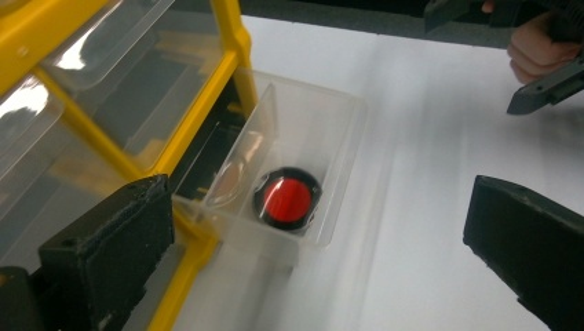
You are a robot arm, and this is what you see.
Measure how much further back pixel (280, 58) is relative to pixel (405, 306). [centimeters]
16.0 cm
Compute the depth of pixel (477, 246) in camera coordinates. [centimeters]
8.3 cm
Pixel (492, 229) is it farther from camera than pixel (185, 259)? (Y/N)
N
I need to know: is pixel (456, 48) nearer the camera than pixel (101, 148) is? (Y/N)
N
